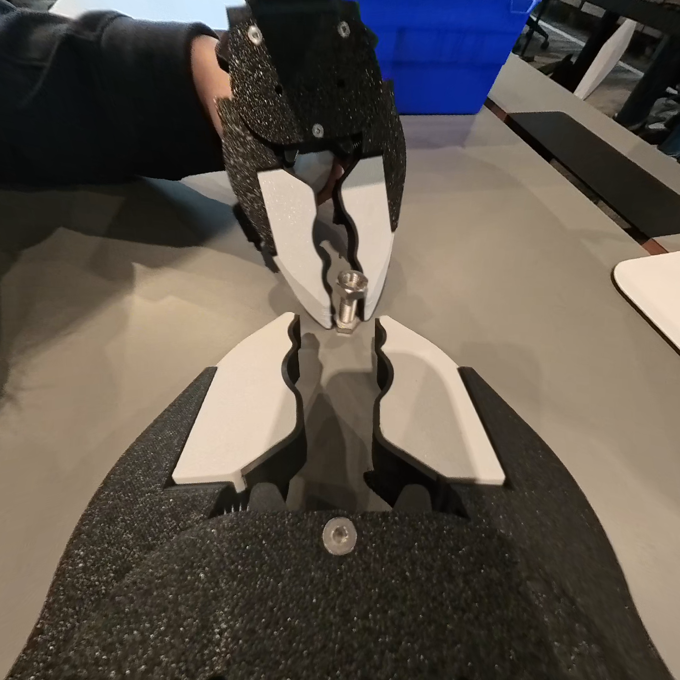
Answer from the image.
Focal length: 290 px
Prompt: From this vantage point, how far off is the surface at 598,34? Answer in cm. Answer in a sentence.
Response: The surface at 598,34 is at a depth of 152.8 cm.

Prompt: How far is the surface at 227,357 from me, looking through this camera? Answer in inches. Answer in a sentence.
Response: The camera is separated from the surface at 227,357 by 3.8 in.

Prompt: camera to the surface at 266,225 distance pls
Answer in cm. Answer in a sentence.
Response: Looking through the camera, the surface at 266,225 is about 15.0 cm away.

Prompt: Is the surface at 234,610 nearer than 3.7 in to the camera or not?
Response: Yes

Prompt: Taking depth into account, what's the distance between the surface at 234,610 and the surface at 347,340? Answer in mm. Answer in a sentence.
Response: Measured point to point, the surface at 234,610 and the surface at 347,340 are 152 mm apart.

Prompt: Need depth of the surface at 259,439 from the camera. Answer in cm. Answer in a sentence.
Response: Relative to the camera, the surface at 259,439 sits at a depth of 6.9 cm.

